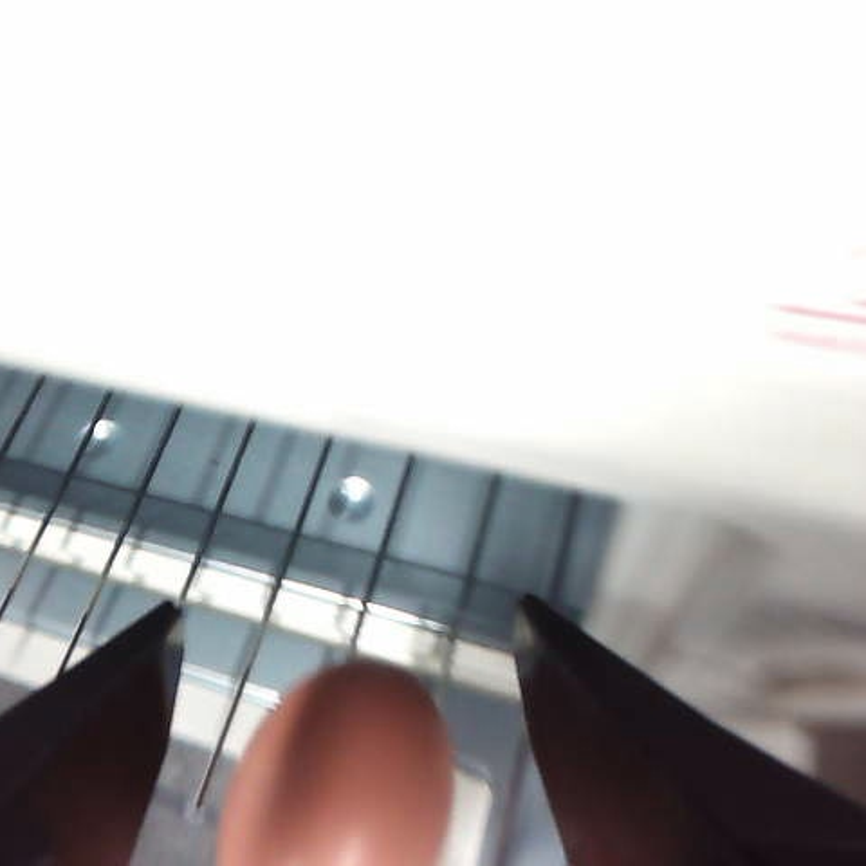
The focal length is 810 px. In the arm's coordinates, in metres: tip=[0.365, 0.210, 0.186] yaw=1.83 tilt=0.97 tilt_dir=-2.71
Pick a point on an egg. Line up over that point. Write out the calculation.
Egg: pixel (309, 762)
Spot straight below the gripper: (352, 625)
Offset right in the image ~ -0.003 m
Offset up in the image ~ -0.021 m
Image right, in the arm's axes = (cos(yaw), sin(yaw)) = (cos(1.83), sin(1.83)) = (-0.256, 0.967)
Image up, in the arm's axes = (-sin(yaw), cos(yaw)) = (-0.967, -0.256)
Move = offset right * image right + offset up * image up = -0.003 * (-0.256, 0.967) + (-0.021) * (-0.967, -0.256) = (0.021, 0.002) m
New position = tip + move = (0.365, 0.210) + (0.021, 0.002) = (0.386, 0.212) m
Distance to move = sqrt(0.021**2 + 0.002**2) = 0.021 m
Lined up before moving (within 0.02 m)? 0.021 >= 0.02, so no
